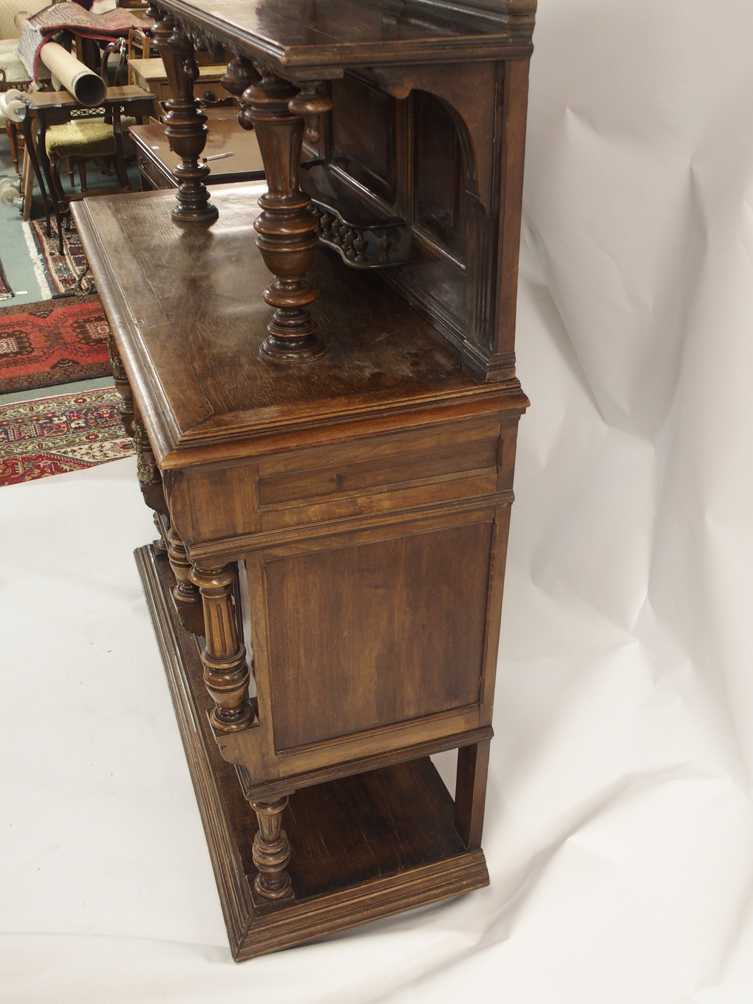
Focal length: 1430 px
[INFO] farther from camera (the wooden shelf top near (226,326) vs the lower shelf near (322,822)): the lower shelf
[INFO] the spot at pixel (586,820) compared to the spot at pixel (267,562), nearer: the spot at pixel (267,562)
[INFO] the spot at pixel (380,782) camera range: 2.73 m
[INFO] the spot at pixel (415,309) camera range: 2.31 m
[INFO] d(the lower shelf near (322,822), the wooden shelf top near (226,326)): 0.96 m
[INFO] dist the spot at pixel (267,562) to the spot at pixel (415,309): 0.50 m
